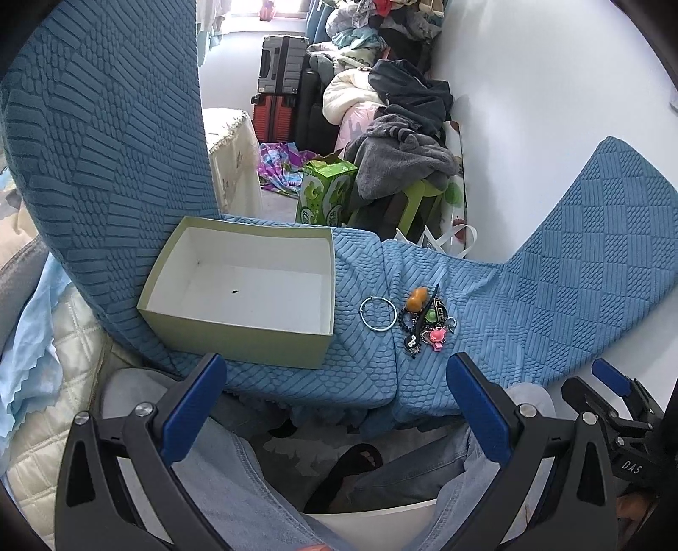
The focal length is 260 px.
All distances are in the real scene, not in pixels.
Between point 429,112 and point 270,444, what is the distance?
123.5 centimetres

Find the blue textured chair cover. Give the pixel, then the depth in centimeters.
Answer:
[551,288], 44.0 centimeters

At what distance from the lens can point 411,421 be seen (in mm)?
375

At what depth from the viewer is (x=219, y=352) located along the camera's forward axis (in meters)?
0.31

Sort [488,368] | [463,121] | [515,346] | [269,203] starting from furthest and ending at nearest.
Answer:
[269,203], [463,121], [515,346], [488,368]

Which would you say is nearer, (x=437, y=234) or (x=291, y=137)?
(x=437, y=234)

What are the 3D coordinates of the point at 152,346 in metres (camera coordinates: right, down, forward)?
(-0.246, 0.090, 0.279)

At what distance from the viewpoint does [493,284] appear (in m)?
0.57

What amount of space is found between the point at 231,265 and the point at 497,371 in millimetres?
534

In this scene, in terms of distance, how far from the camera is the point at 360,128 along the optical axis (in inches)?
38.40

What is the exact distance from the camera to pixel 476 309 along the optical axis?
0.50 meters

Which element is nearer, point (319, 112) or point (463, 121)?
point (463, 121)

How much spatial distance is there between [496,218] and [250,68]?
6.792 ft

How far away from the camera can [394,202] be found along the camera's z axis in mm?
869

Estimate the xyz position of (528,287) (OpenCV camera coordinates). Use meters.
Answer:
(0.469, 0.019, 0.509)

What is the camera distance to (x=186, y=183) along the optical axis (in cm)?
35.6

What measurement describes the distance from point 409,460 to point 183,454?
48.2 centimetres

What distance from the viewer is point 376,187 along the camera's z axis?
0.81 meters
